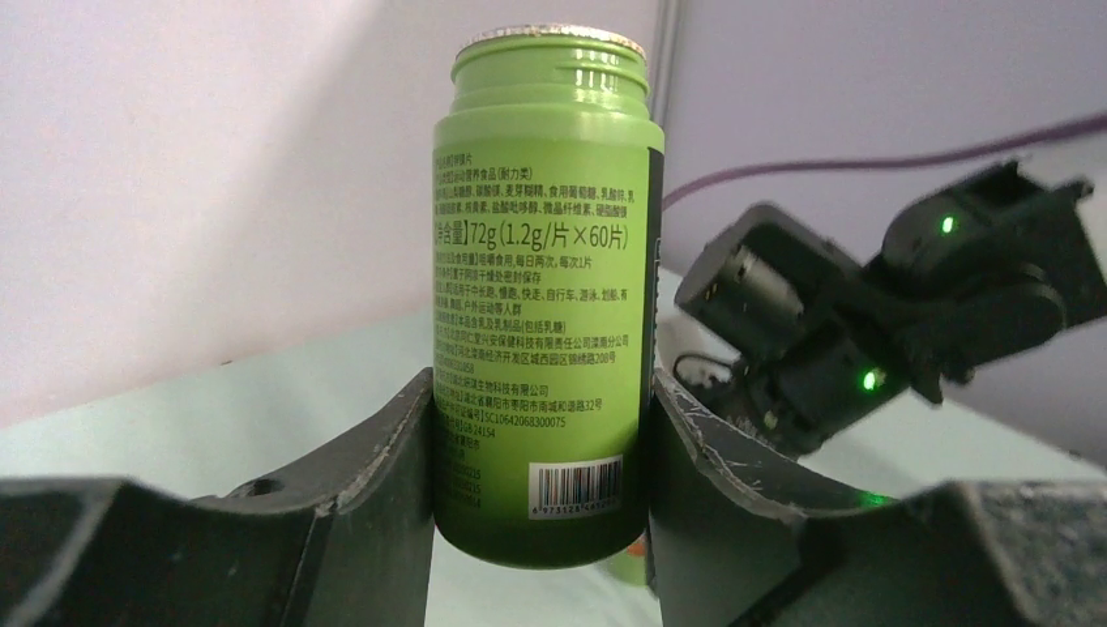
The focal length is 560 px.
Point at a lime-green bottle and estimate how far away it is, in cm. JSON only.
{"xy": [547, 136], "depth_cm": 10.0}
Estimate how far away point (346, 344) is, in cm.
66.4
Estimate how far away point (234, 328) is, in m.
0.617
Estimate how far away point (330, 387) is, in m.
0.591
